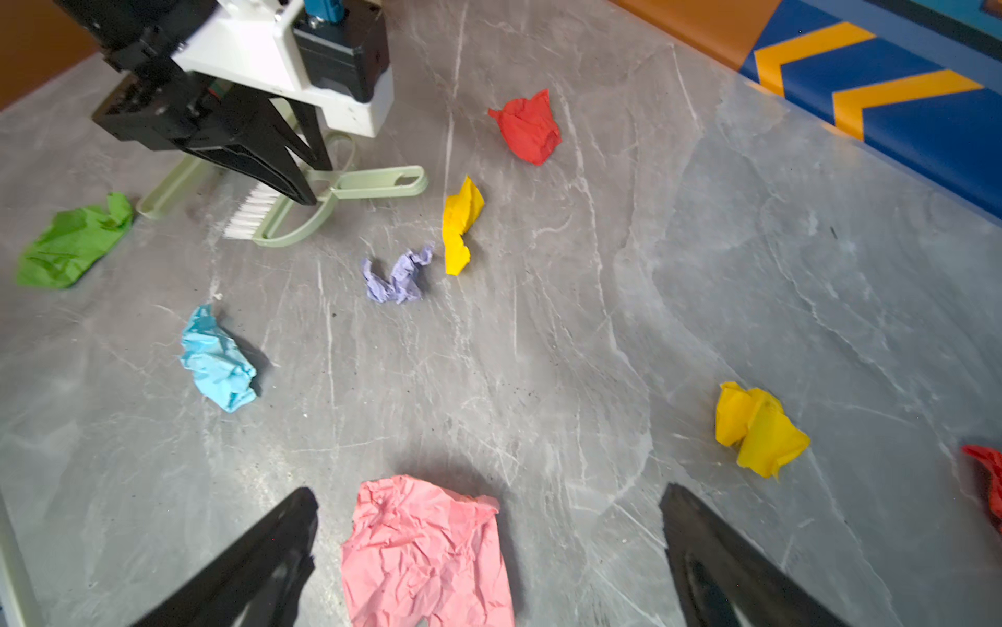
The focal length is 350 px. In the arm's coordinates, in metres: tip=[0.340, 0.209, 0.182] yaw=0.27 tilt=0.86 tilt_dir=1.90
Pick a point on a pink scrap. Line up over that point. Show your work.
Pink scrap: pixel (422, 562)
Where the gripper would land: (501, 475)
Offset right in the image ≈ -0.046 m
Offset up in the image ≈ -0.043 m
Image right, in the arm's axes = (cos(yaw), sin(yaw)) = (cos(0.27), sin(0.27)) = (0.964, 0.267)
Image up, in the arm's axes = (-sin(yaw), cos(yaw)) = (-0.267, 0.964)
Move = offset right × image right + offset up × image up = -0.046 × (0.964, 0.267) + (-0.043) × (-0.267, 0.964) = (-0.033, -0.054) m
New position = tip + move = (0.340, 0.209) + (-0.033, -0.054) = (0.307, 0.155) m
Distance to move = √((-0.033)² + (-0.054)²) = 0.063 m
Lined up to begin with (within 0.02 m)? 0.063 ≥ 0.02, so no
